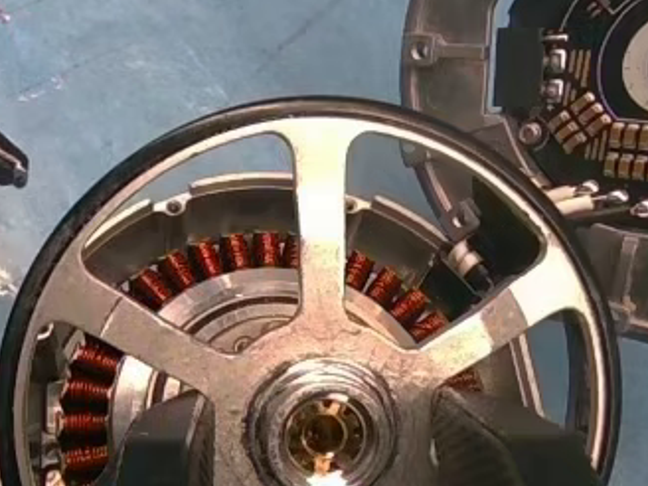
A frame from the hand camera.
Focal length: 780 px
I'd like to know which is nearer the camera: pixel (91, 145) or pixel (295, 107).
pixel (295, 107)
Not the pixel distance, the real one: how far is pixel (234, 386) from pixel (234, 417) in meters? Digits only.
0.004
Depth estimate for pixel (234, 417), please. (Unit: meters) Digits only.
0.099
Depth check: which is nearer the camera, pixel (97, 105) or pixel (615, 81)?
pixel (615, 81)
